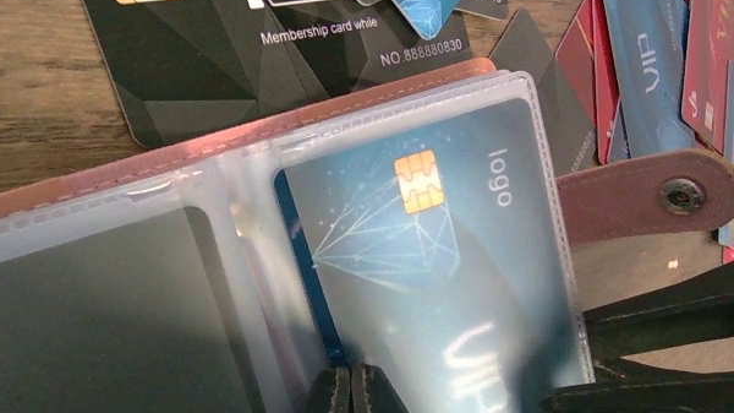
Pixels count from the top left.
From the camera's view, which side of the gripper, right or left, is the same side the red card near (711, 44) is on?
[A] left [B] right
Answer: B
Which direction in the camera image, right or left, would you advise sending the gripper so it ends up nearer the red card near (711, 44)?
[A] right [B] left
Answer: A
